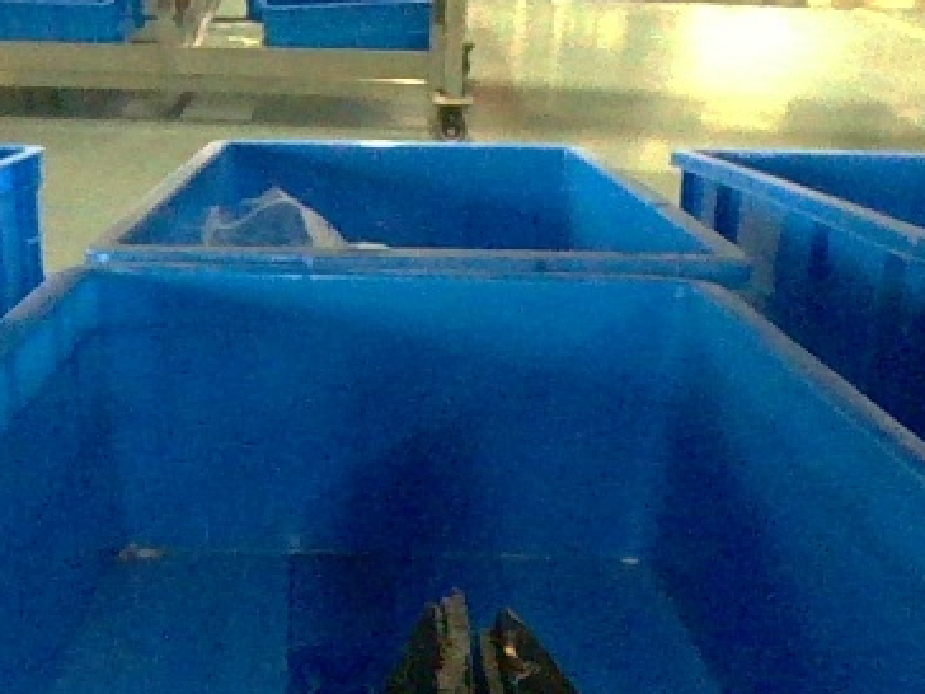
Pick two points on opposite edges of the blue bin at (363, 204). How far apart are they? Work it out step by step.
Actual span ≈ 34.1 cm
Endpoints: (150, 197), (683, 216)
Apparent span = √((683 - 150)² + (216 - 197)²) = 533 px
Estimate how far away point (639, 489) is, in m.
0.535
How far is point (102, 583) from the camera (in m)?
0.517
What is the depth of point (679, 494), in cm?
50.1
